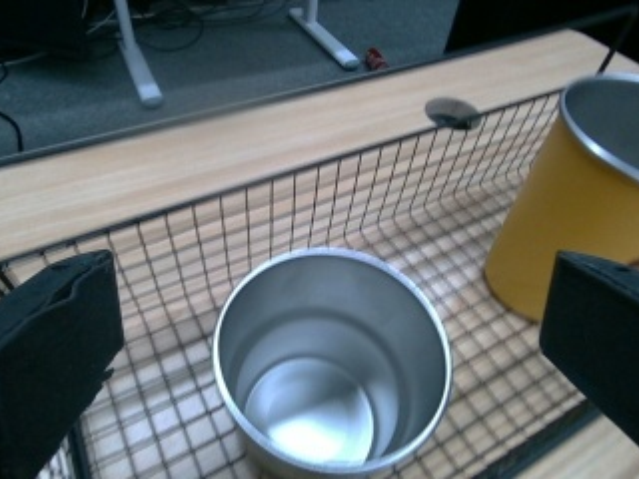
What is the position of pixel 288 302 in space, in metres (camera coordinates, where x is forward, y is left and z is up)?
(0.185, 0.014, -0.027)

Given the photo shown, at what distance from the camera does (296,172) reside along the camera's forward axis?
213mm

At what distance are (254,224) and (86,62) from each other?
1606 millimetres

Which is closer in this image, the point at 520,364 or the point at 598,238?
the point at 598,238

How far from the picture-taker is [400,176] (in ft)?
1.071

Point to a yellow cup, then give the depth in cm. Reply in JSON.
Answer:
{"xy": [610, 190], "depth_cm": 17.8}

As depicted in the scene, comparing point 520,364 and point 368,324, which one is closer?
point 368,324

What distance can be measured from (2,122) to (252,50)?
0.903 meters

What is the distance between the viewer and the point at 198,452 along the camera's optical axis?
192 millimetres

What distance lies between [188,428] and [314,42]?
5.869 feet

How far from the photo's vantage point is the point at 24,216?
0.265m

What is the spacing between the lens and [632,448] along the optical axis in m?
0.221

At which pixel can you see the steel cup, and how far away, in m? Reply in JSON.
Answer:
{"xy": [334, 364], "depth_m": 0.221}

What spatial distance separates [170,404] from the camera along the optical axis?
8.01 inches

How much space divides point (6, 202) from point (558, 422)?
13.49 inches

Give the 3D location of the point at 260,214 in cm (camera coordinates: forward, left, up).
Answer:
(28.8, 4.0, 1.7)

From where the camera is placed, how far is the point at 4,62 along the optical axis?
4.803 ft

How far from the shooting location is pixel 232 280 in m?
0.252
